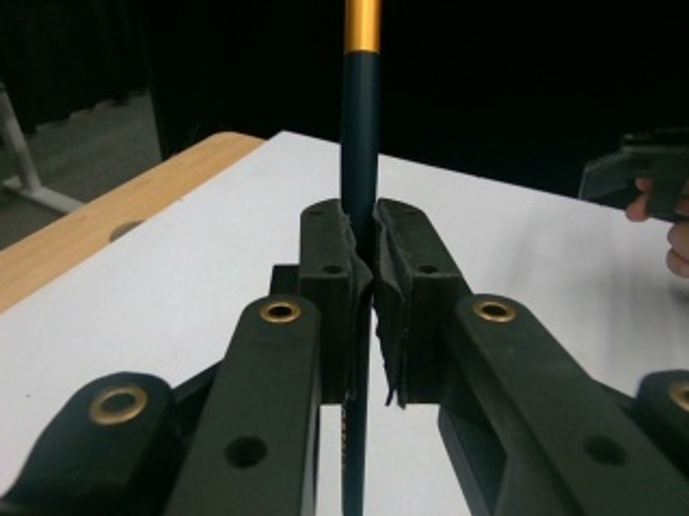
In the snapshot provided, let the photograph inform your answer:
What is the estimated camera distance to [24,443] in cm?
24.6

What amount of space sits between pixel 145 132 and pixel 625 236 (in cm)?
218.1

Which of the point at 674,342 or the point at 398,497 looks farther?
the point at 674,342

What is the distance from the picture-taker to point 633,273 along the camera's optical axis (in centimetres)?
40.6

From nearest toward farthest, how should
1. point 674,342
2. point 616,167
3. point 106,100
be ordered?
point 616,167 → point 674,342 → point 106,100

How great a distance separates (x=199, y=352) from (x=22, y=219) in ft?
5.252

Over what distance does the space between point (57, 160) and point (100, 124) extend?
0.408 m

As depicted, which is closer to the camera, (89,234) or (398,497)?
(398,497)

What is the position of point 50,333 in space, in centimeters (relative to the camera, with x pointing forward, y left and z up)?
(30.9, 20.0, -5.1)

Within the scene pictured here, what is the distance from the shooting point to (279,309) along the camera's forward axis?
0.248 feet

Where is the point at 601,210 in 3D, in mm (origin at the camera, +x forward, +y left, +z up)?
(489, -263, 49)

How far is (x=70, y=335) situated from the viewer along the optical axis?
309mm

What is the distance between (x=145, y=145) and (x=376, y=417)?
2.090 metres

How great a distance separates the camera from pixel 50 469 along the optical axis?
4.8cm

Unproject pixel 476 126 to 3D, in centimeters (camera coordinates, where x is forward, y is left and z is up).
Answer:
(82.6, -22.9, 23.0)

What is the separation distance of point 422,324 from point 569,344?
296mm

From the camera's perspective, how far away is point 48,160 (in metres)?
1.895

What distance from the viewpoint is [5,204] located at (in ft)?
5.295

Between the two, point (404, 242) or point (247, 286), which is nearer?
point (404, 242)

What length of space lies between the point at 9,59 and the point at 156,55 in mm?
1024

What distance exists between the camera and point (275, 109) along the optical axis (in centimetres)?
111.7

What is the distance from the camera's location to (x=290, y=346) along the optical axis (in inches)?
2.63

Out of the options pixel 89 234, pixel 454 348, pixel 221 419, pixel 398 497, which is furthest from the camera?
pixel 89 234
